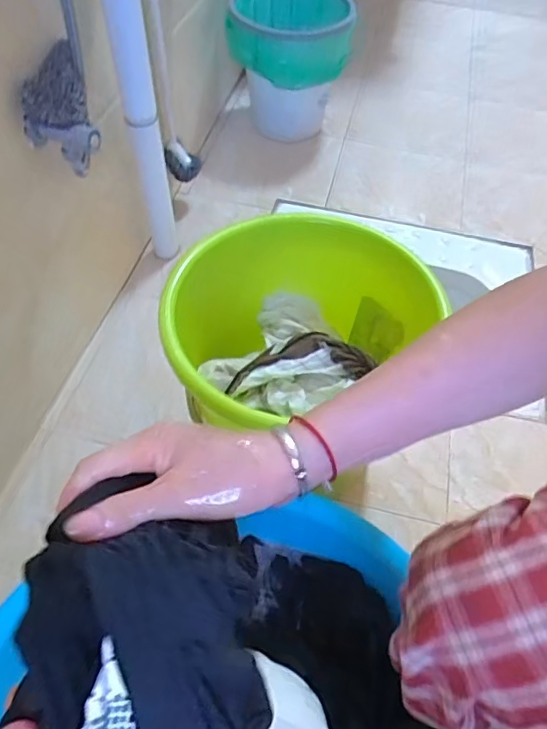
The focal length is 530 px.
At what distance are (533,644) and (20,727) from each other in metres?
0.248

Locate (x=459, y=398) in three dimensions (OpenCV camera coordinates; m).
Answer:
(0.110, 0.020, 0.309)

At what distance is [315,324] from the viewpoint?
742 millimetres

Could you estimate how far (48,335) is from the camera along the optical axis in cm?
80.7

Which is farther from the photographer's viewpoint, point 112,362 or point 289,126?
point 289,126

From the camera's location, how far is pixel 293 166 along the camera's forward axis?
46.99 inches

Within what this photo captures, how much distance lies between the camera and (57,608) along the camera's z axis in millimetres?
255

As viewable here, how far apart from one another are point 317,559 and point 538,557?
379 millimetres

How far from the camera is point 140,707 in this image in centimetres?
24.9

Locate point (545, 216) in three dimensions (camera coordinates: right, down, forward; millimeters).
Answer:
(607, -331, 1132)

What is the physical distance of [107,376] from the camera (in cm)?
86.6

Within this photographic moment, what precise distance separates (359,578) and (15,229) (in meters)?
0.624

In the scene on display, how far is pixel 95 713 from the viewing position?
0.243 m

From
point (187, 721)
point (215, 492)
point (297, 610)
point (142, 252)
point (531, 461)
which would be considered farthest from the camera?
point (142, 252)

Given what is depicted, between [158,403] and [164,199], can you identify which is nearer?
[158,403]

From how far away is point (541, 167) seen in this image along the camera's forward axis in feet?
4.011

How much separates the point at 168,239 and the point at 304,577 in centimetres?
69.0

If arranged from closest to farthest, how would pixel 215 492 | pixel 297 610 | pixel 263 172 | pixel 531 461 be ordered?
1. pixel 215 492
2. pixel 297 610
3. pixel 531 461
4. pixel 263 172

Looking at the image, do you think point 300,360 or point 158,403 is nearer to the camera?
point 300,360

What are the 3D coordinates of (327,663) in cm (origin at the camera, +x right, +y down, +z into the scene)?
(5.6, 30.1, 54.7)

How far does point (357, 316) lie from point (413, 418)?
17.79 inches

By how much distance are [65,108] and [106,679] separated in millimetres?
603

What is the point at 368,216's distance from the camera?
1126 millimetres
